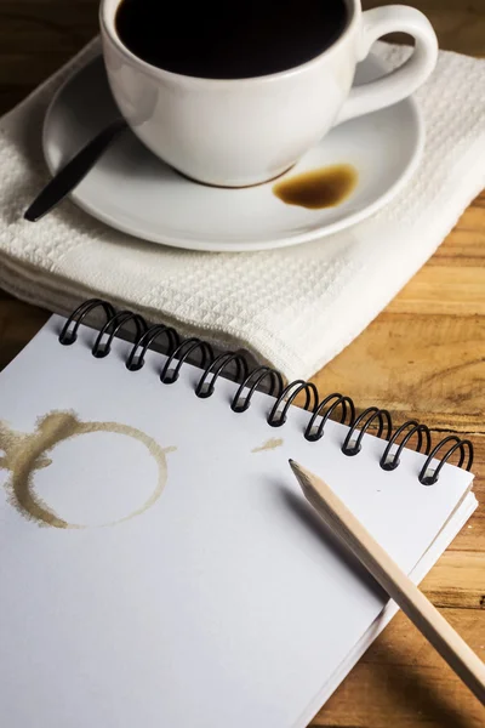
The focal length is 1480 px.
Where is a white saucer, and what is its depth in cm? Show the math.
Position in the image: (226, 210)
Edges: (51, 170), (408, 177)
Span in the image = √((408 - 51)² + (177 - 170)²) = 357 px
Physical span ≈ 13.4 cm
Depth = focal length · physical span / span in the image = 1480 · 13.4 / 357 = 55.6 cm
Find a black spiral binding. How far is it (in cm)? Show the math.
Position in the image: (274, 390)
Edges: (70, 317), (471, 466)
Span in the image = √((471 - 70)² + (466 - 317)²) = 428 px
Physical span ≈ 14.7 cm
Depth = focal length · physical span / span in the image = 1480 · 14.7 / 428 = 50.8 cm
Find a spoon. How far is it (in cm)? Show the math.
Position in the image: (74, 171)
Edges: (28, 220), (123, 119)
Span in the image = √((123 - 28)² + (220 - 119)²) = 139 px
Physical span ≈ 5.1 cm
Depth = focal length · physical span / span in the image = 1480 · 5.1 / 139 = 54.3 cm
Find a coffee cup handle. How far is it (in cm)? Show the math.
Position in the image: (399, 75)
Edges: (341, 123), (417, 10)
Span in the image = √((417 - 341)² + (123 - 10)²) = 136 px
Physical span ≈ 5.1 cm
Depth = focal length · physical span / span in the image = 1480 · 5.1 / 136 = 55.5 cm
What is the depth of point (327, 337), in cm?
52.2
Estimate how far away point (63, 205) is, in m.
0.56
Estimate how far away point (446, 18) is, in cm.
69.1
